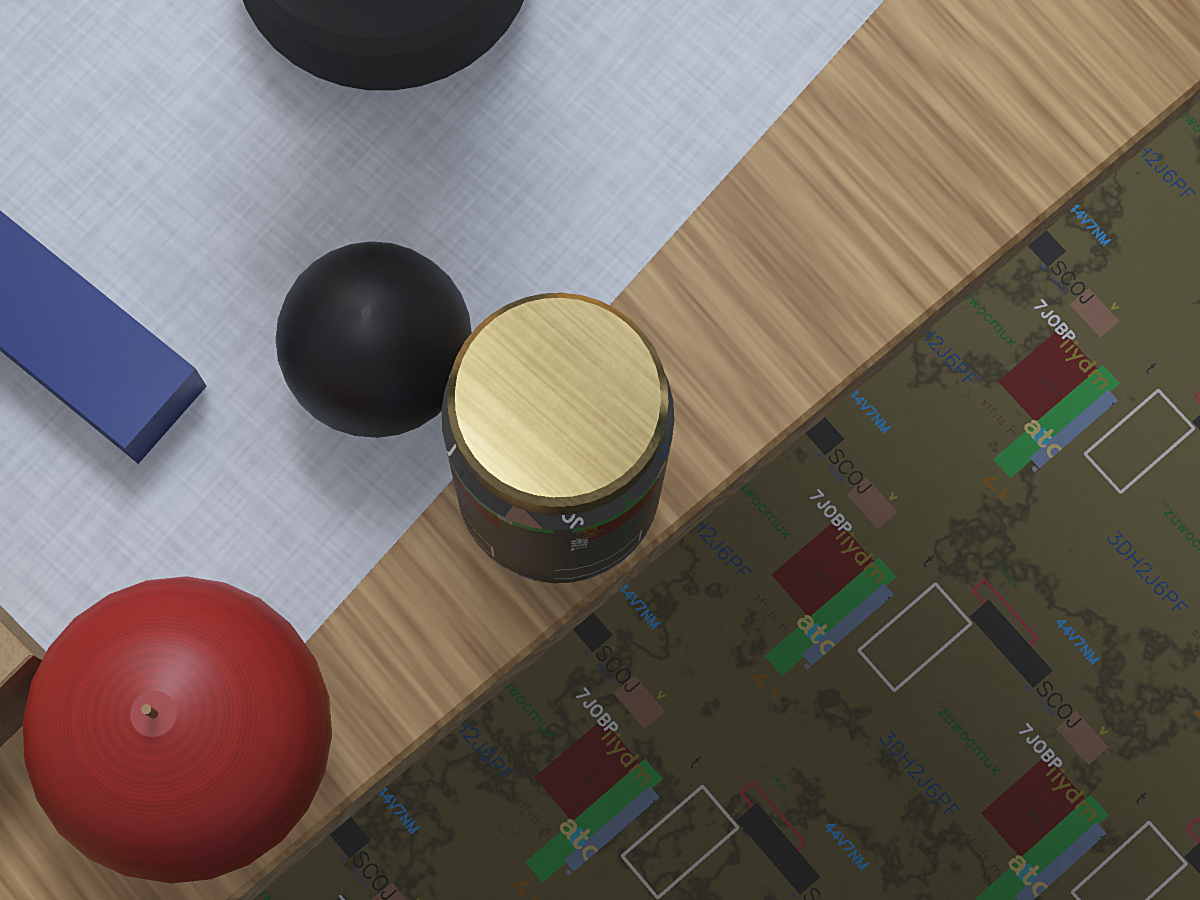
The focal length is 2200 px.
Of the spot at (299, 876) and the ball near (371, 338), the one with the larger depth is the spot at (299, 876).
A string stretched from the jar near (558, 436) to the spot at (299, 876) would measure 0.98 meters.
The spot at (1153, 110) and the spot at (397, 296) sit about 0.25 meters from each other.
